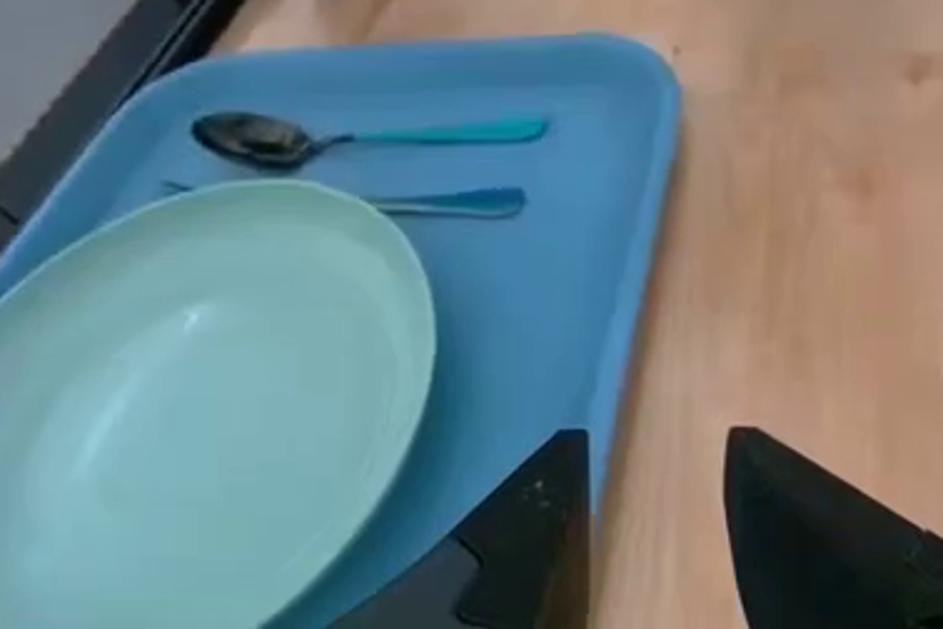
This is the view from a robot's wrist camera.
As seen from the camera, a string stretched from the gripper to the handle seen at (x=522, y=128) would run in which direction, left or right?
Answer:
Left
In the camera's view, would moving the gripper a little to the left bring it sideways nearer to the handle?
Answer:
Yes
